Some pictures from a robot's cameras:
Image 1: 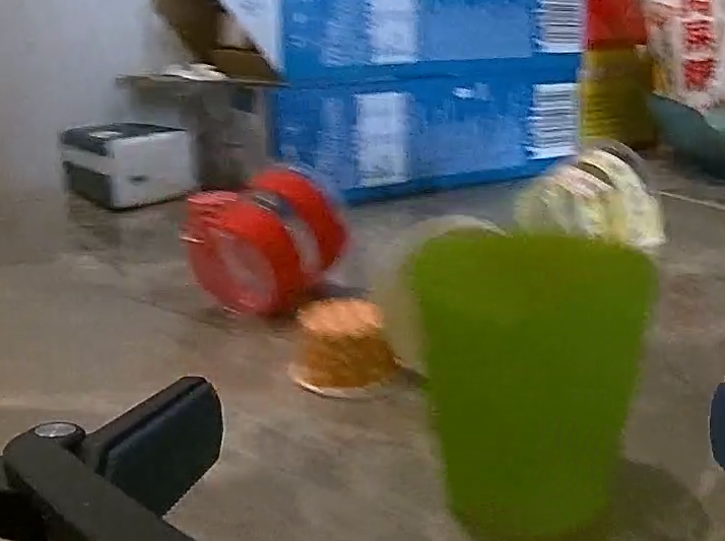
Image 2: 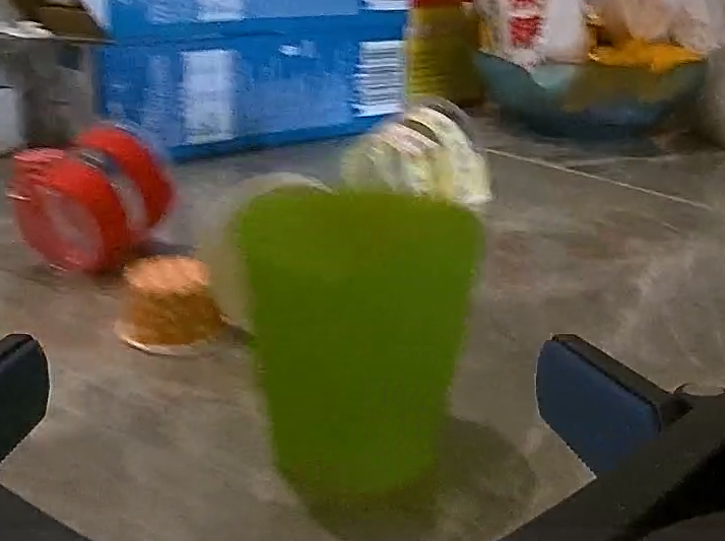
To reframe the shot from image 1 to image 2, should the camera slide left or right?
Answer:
right
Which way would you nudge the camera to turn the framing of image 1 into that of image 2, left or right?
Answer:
right
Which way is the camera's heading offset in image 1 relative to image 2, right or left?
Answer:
left
